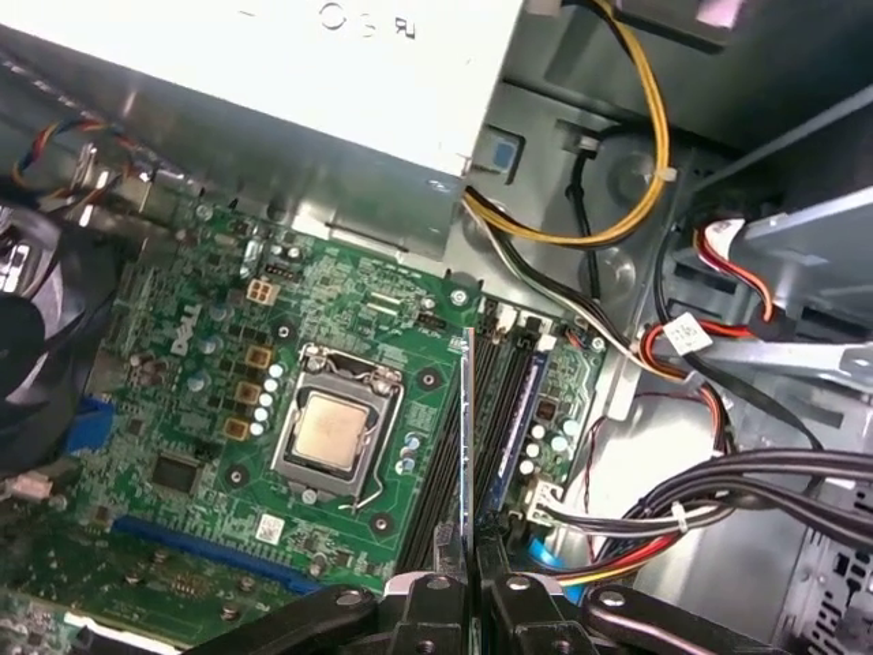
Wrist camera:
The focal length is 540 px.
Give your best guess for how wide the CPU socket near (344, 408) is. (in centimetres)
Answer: ~4.9 cm
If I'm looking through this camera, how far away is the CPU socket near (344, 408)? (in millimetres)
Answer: ~260 mm
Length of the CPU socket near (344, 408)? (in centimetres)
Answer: ~7.2 cm
